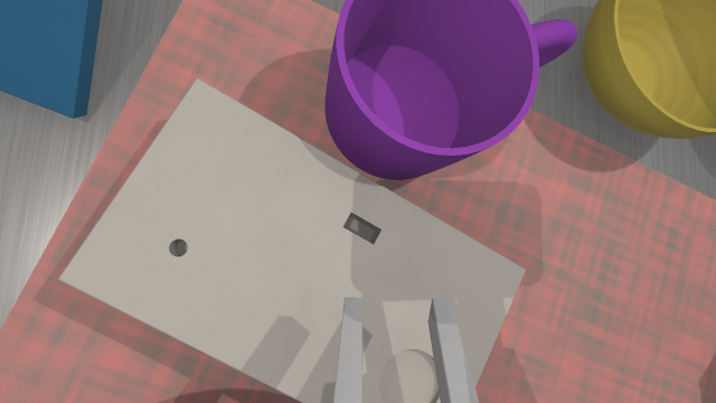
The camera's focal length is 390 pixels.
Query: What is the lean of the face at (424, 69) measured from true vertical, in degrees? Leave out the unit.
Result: 90
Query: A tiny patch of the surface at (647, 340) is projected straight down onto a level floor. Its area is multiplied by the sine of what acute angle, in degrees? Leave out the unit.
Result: 90
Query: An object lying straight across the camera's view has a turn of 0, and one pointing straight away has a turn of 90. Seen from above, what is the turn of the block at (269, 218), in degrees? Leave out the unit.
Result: 29
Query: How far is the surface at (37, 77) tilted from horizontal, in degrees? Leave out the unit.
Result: 32
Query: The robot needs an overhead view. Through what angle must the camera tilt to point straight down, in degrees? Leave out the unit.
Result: 13
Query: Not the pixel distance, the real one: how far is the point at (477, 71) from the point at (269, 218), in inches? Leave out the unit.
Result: 4
